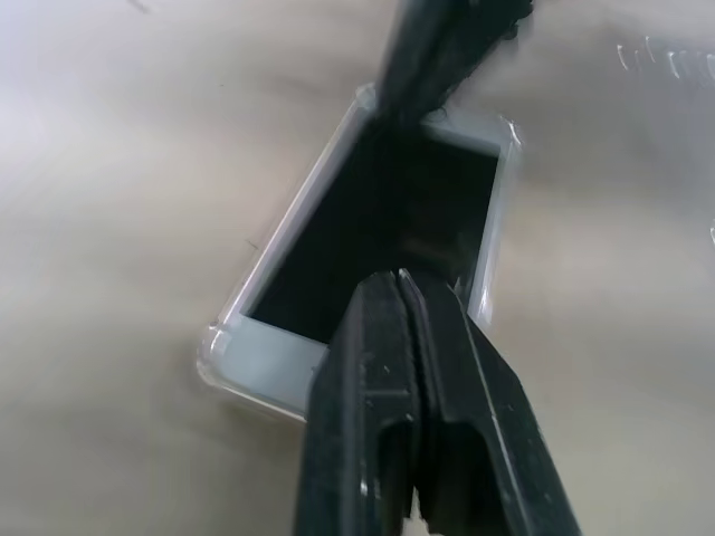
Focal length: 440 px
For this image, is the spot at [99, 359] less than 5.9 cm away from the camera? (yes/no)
no
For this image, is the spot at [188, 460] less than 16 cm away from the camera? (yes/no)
yes
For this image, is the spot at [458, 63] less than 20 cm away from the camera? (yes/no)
yes
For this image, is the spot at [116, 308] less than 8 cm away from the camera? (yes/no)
no
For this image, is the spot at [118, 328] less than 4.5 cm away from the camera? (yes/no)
no
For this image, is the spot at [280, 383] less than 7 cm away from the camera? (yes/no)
no
